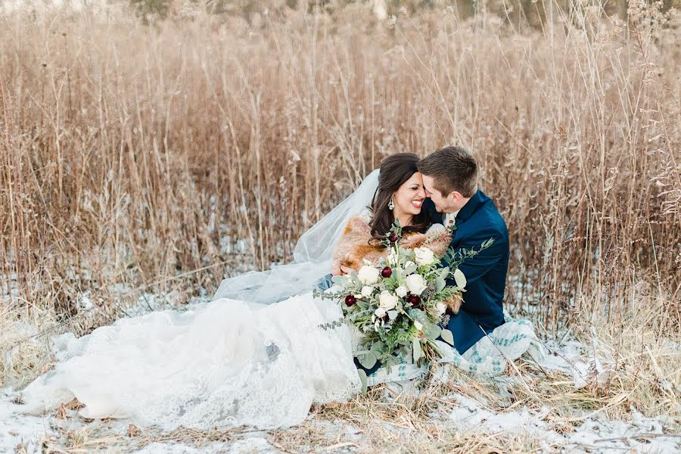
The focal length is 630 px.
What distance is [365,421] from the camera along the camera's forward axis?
230cm

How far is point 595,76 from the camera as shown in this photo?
327cm

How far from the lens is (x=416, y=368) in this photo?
2.60 m

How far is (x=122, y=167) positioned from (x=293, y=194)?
954 millimetres

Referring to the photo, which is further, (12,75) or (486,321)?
(12,75)

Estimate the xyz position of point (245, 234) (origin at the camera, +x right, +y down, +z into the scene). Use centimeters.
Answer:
(-58, 4, 389)

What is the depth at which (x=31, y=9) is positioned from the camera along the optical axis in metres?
3.49

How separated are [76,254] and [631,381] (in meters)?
2.76

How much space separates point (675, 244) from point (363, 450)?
200cm

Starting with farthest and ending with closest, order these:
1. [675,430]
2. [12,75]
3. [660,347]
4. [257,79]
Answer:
1. [257,79]
2. [12,75]
3. [660,347]
4. [675,430]

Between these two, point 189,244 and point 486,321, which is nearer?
point 486,321

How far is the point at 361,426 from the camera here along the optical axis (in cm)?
229

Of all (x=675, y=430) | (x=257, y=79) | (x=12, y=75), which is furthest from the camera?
(x=257, y=79)

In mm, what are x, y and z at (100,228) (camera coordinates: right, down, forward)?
(-1198, 6, 3156)

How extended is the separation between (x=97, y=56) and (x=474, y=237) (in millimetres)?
2706

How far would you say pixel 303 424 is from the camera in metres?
2.30

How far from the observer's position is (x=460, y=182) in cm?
262

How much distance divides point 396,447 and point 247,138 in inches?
101

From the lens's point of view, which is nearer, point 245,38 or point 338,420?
point 338,420

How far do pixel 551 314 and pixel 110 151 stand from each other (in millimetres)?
2694

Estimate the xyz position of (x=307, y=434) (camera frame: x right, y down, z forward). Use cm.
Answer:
(-12, 74, 224)

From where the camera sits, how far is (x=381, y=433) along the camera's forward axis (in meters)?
2.18

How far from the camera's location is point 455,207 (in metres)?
2.71
